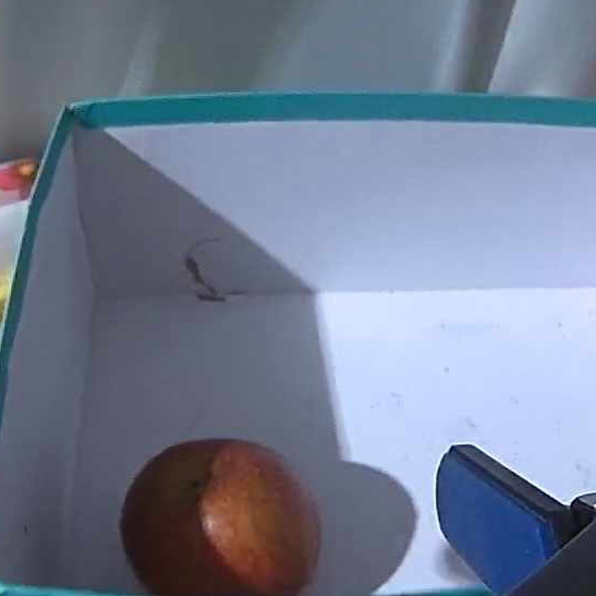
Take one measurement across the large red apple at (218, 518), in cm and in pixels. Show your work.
Actual span ~ 6.3 cm
Endpoints: (121, 517), (318, 521)
Span in pixels = sqrt((318 - 121)**2 + (521 - 517)**2) = 197 px
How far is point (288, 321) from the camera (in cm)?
37.3
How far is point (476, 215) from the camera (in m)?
0.35
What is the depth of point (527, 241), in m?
0.36
